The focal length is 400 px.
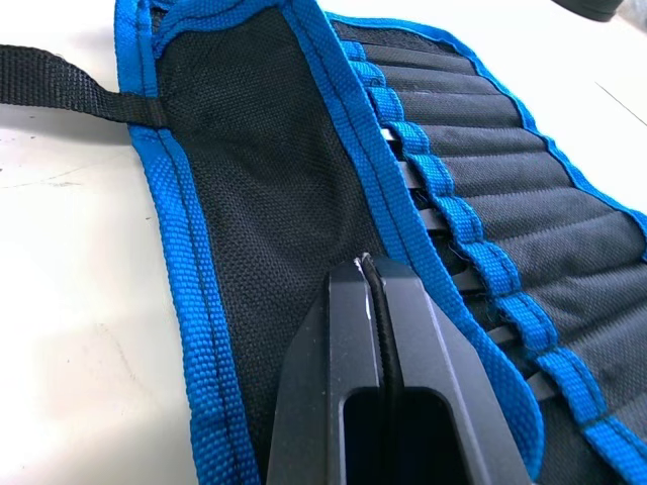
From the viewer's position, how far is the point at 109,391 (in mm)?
80

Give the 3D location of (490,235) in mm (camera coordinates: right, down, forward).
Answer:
(50, -1, 118)

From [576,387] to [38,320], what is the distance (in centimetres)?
12.5

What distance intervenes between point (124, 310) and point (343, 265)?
51 mm

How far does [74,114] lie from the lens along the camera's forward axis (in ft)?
0.38

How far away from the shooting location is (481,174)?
136 millimetres

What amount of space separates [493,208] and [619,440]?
68 mm

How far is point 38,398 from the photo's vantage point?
0.08 m

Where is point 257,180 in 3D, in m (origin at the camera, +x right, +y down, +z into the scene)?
(-0.019, -0.017, 0.115)

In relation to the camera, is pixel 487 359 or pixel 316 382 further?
pixel 487 359

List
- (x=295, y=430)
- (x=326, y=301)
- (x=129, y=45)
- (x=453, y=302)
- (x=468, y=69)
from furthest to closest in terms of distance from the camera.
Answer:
(x=468, y=69) → (x=129, y=45) → (x=453, y=302) → (x=326, y=301) → (x=295, y=430)

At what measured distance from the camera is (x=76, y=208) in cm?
10.1

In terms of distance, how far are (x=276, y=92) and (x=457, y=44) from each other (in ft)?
0.40

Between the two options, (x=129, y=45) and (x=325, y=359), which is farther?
(x=129, y=45)

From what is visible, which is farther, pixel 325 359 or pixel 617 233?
pixel 617 233

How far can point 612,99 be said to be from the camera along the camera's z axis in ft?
0.89

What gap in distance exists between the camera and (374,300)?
0.247 feet

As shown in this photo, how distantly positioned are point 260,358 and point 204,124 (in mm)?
75

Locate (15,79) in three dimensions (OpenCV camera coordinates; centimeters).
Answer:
(-8.2, -4.3, 10.3)

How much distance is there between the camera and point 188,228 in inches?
3.92

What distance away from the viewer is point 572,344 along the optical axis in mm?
103

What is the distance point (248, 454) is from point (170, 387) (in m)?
0.02

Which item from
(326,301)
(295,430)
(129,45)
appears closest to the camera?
(295,430)
